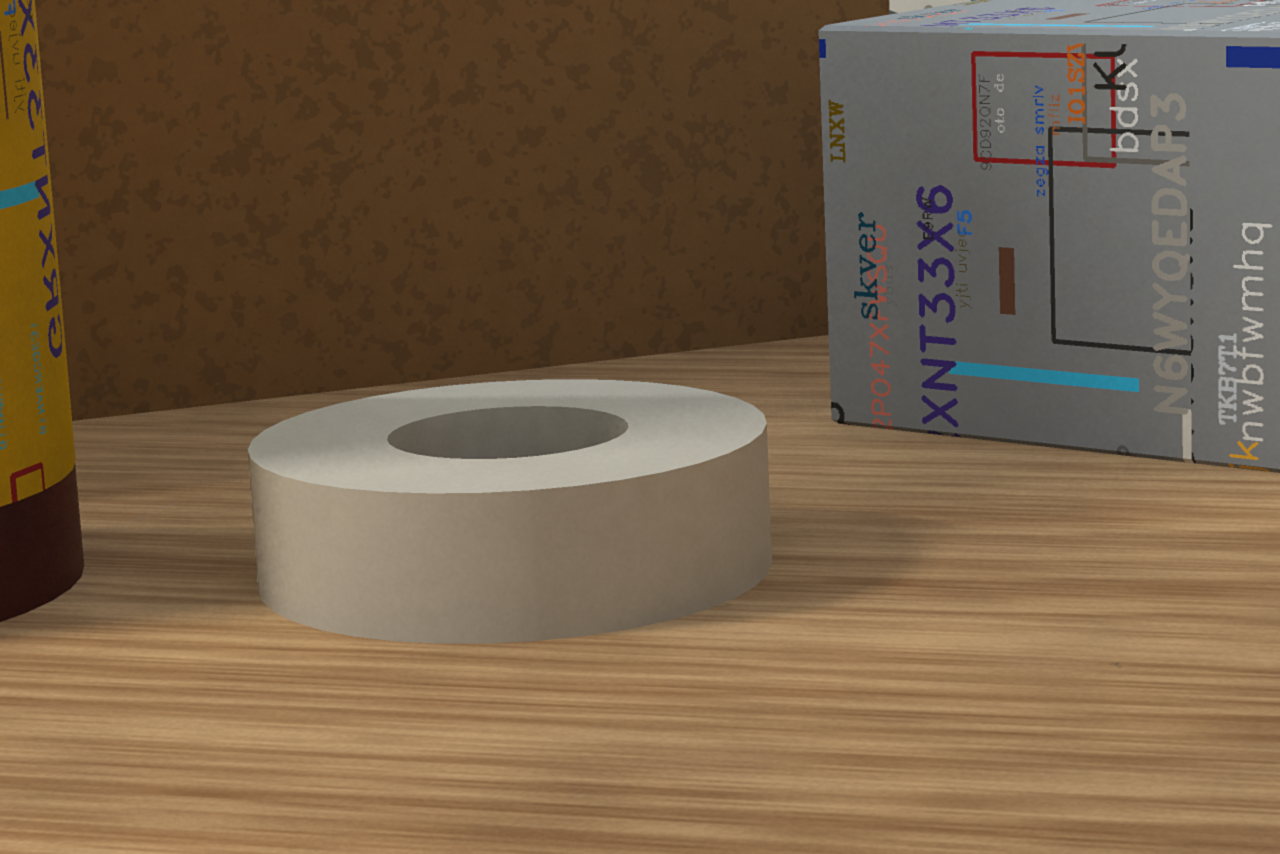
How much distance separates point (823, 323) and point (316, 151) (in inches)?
4.02

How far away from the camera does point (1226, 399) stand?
43.2cm

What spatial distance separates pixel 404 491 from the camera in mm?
361

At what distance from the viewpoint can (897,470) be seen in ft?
1.452

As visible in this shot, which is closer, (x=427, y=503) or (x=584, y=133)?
(x=427, y=503)

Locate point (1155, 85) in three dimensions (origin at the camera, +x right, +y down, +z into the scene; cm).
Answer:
(7.5, -4.9, 42.9)

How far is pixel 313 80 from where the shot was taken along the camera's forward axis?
510 millimetres

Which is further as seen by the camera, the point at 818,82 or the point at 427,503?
the point at 818,82

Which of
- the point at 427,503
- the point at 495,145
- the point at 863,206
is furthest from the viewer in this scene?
the point at 495,145

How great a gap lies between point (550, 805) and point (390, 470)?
0.079 m

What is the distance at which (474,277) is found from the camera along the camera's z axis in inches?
20.71

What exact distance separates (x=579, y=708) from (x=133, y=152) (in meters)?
0.200

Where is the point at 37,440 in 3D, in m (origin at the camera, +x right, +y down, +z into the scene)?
(-0.079, 0.002, 0.387)

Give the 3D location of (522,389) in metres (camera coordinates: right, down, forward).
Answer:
(-0.017, -0.005, 0.419)

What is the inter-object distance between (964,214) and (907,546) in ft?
0.242

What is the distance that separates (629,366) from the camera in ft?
1.742

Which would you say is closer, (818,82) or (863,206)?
(863,206)

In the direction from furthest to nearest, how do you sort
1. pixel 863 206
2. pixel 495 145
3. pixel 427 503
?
1. pixel 495 145
2. pixel 863 206
3. pixel 427 503

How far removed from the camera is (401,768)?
1.043 ft

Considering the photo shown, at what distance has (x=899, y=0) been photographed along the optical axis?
1.237m

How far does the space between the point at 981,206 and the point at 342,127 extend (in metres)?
0.122

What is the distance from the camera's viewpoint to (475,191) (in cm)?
52.3

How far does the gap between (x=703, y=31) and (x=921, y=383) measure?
0.099 m
